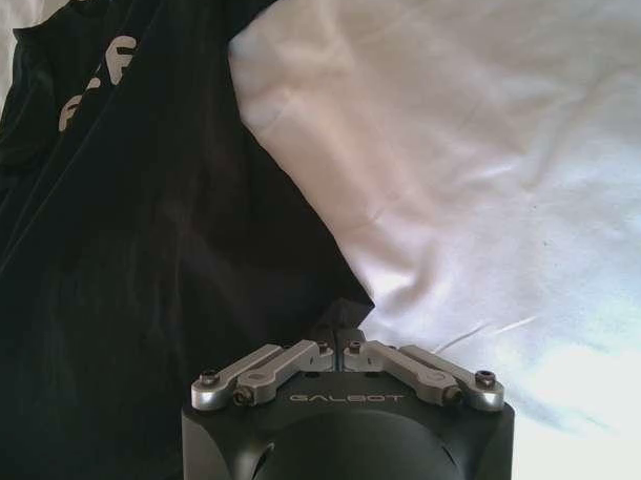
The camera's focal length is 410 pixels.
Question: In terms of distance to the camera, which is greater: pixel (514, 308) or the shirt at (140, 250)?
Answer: the shirt at (140, 250)

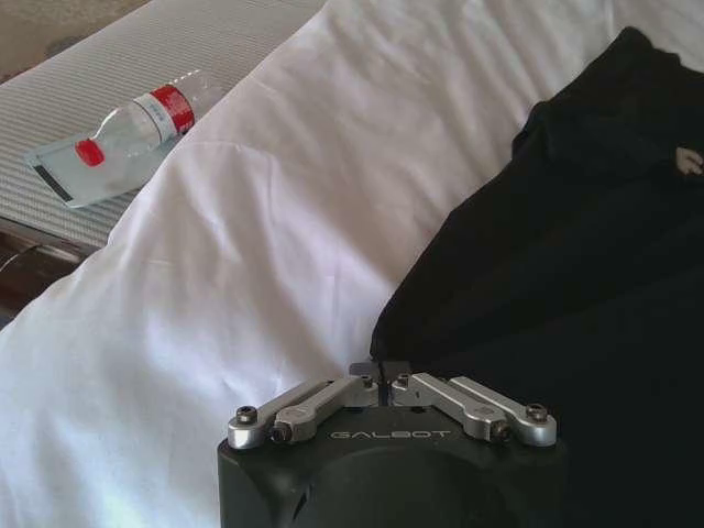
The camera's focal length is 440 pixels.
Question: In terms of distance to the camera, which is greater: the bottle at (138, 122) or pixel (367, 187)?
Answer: the bottle at (138, 122)

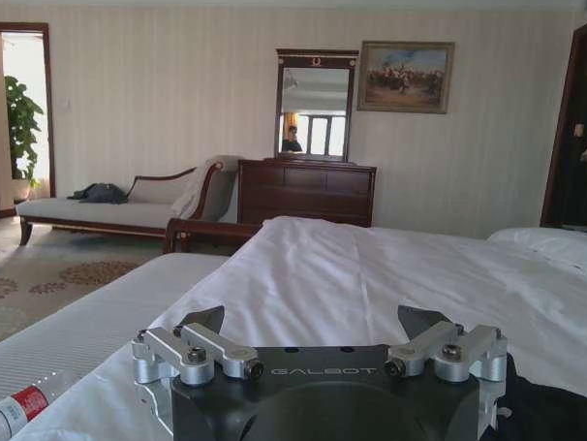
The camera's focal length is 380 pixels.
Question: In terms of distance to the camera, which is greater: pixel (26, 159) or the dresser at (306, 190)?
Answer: pixel (26, 159)

